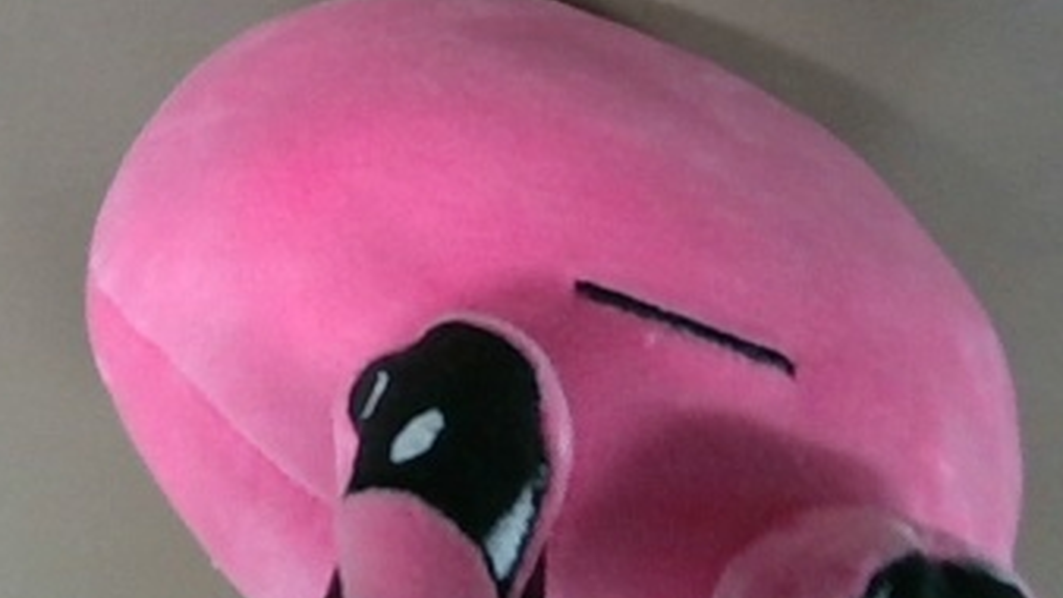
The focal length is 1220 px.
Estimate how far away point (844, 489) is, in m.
0.172
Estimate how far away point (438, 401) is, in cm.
14.4
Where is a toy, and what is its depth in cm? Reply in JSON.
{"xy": [473, 281], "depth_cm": 17.7}
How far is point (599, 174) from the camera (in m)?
0.186
